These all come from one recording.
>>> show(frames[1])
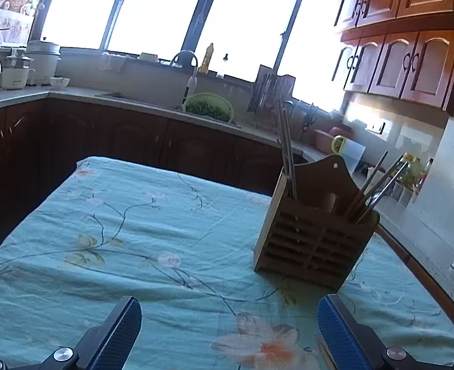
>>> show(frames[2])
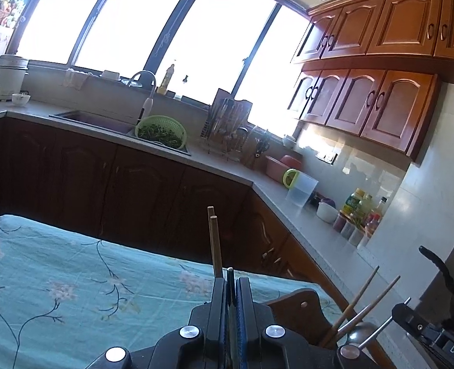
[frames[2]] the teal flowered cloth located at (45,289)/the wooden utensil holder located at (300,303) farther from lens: The teal flowered cloth.
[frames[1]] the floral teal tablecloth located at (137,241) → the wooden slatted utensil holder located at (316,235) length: 0.260m.
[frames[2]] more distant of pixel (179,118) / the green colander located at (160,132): Pixel (179,118).
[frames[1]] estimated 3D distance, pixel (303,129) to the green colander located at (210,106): 0.730m.
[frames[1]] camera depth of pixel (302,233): 0.382m.
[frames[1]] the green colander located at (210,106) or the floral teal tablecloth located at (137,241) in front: The floral teal tablecloth.
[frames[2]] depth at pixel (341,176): 1.496m.
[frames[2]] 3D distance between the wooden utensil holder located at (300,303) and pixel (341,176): 1.513m.
